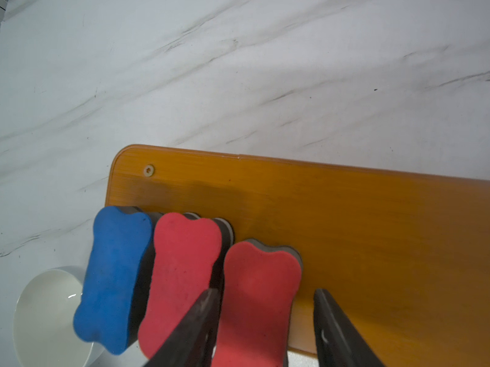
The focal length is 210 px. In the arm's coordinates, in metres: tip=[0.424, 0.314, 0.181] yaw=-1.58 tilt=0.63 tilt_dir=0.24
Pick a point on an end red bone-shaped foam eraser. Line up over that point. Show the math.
End red bone-shaped foam eraser: at (259, 279)
Spot straight below the gripper: (267, 299)
Offset right in the picture ≈ -0.004 m
Offset up in the picture ≈ 0.007 m
Picture right, in the arm's axes = (cos(yaw), sin(yaw)) = (cos(-1.58), sin(-1.58)) = (-0.009, -1.000)
Picture up, in the arm's axes = (-sin(yaw), cos(yaw)) = (1.000, -0.009)
Move = offset right * picture right + offset up * picture up = -0.004 * (-0.009, -1.000) + 0.007 * (1.000, -0.009) = (0.007, 0.004) m
Goal = tip + move = (0.424, 0.314) + (0.007, 0.004) = (0.431, 0.318) m
Length of the move = sqrt(0.007^2 + 0.004^2) = 0.008 m
Already lined up (within 0.02 m)? 0.008 < 0.02, so yes
